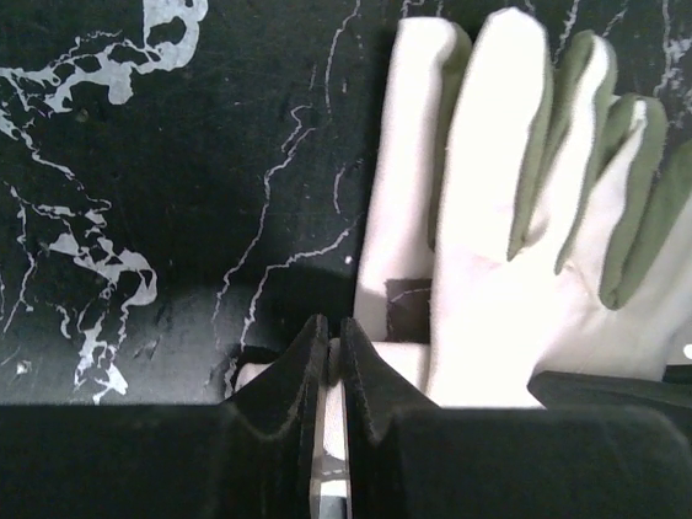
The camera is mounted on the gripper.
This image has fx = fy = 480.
Relative to the camera, the spot at (428, 133) sits at a depth of 17cm.
The spot at (339, 448) has a depth from the camera of 16cm.
Of the spot at (435, 369) and the spot at (31, 117), the one farther from the camera is the spot at (435, 369).
The distance between the lens and the spot at (298, 368) is 10cm.
The distance from the camera to the spot at (466, 48) exceeds that to the spot at (39, 62) by 5cm.
